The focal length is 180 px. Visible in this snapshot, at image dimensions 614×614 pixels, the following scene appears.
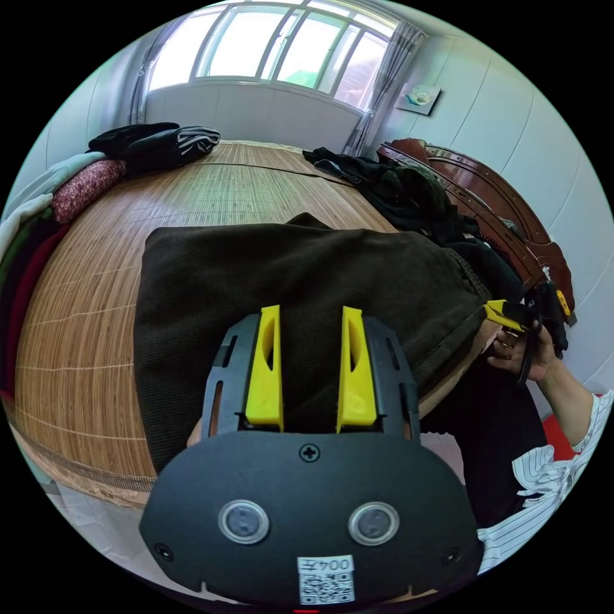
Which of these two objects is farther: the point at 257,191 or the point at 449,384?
the point at 257,191

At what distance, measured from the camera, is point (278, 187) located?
1.663 feet

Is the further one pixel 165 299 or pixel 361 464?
pixel 165 299

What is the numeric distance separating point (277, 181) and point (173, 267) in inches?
22.30

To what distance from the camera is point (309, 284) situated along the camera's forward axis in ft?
0.752

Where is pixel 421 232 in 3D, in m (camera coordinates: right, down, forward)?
(0.504, -0.361, 0.670)

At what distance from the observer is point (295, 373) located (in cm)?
16.5

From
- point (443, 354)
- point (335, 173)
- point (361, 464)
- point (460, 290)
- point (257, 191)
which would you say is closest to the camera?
point (361, 464)

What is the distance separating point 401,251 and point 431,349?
0.236 metres

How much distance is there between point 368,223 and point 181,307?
1.915 ft

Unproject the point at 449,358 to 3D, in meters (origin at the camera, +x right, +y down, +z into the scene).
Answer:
(0.216, 0.070, 0.224)

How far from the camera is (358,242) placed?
1.069ft

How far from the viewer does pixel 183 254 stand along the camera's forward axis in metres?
0.176

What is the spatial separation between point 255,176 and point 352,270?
567mm

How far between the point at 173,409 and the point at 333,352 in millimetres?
163

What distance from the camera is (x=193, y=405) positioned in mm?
121

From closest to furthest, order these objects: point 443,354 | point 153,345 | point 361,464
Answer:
point 361,464 → point 153,345 → point 443,354

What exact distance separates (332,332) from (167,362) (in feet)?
0.567

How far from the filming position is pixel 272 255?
23.2 cm

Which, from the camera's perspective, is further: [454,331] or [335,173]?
[335,173]

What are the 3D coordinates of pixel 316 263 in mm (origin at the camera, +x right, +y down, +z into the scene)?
(11, -71, 250)

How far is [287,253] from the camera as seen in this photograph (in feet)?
0.799

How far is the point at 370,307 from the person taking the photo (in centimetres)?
24.7
